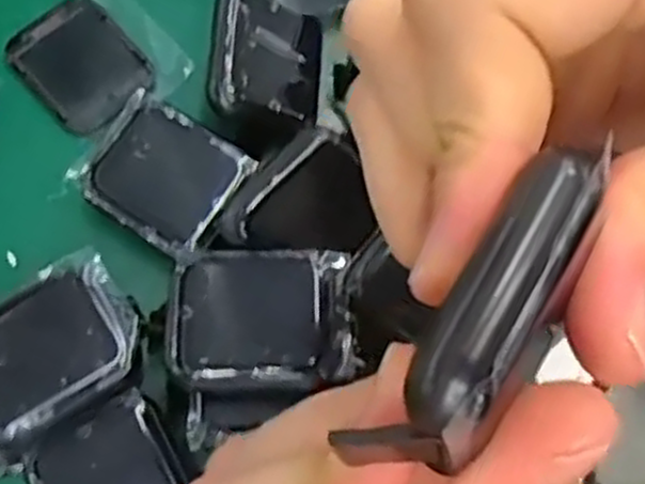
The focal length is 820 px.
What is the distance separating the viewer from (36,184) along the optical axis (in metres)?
0.241

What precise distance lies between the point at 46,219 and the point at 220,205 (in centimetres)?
5.4

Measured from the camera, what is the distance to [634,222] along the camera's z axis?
117 mm

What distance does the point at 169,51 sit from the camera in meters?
0.254

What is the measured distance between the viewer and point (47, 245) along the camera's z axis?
0.237 m

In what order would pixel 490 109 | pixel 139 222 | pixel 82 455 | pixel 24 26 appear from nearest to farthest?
pixel 490 109
pixel 82 455
pixel 139 222
pixel 24 26

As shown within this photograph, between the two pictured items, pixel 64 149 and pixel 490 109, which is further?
pixel 64 149

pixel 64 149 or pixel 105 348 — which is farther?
pixel 64 149

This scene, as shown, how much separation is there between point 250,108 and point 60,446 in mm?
104

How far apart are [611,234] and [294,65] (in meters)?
0.145

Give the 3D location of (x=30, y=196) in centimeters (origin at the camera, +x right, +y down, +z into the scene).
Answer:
(-8.6, -1.4, 24.1)

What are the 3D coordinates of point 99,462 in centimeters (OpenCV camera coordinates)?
(-5.5, 5.4, 20.4)

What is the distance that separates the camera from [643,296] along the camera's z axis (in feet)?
0.372

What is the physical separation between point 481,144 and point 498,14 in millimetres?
17

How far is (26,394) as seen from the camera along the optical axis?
8.07 inches

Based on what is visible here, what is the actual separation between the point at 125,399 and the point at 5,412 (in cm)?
2.9

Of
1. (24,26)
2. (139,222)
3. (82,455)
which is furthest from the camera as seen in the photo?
(24,26)

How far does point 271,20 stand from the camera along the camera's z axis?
0.241 metres

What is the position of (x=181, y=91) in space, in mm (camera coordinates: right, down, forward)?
(-43, -46, 250)

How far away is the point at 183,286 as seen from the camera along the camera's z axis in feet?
0.690

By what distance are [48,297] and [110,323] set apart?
0.057 feet

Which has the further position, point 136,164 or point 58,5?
point 58,5

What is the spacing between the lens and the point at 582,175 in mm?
108
